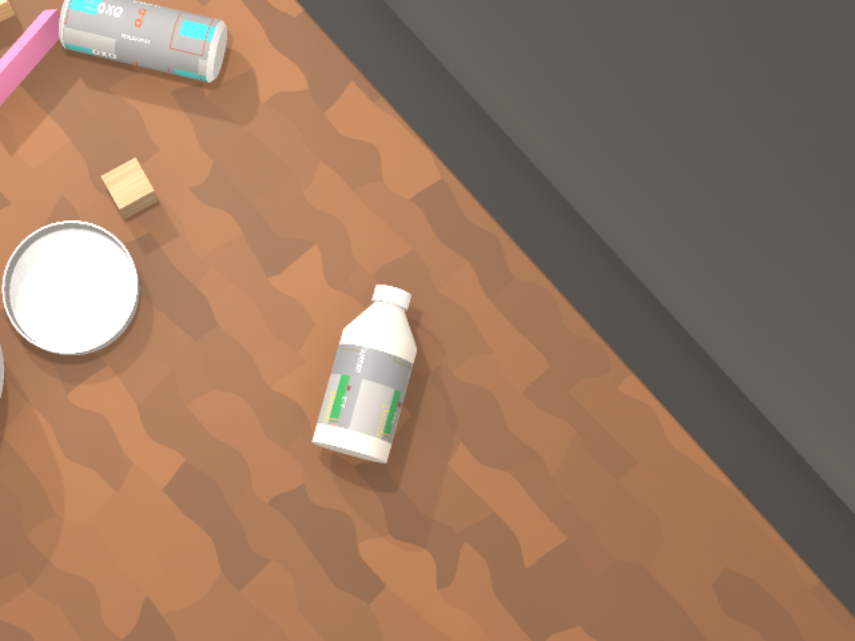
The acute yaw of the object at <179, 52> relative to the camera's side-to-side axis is 13°.
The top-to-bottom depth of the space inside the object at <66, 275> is 1.6 cm.
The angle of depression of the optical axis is 79°.
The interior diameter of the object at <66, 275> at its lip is 10.8 cm.
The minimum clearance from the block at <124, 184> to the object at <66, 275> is 1.9 cm.
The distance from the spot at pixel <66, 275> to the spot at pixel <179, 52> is 20.8 cm.
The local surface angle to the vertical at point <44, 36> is 1°.
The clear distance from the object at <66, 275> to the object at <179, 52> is 14.1 cm.
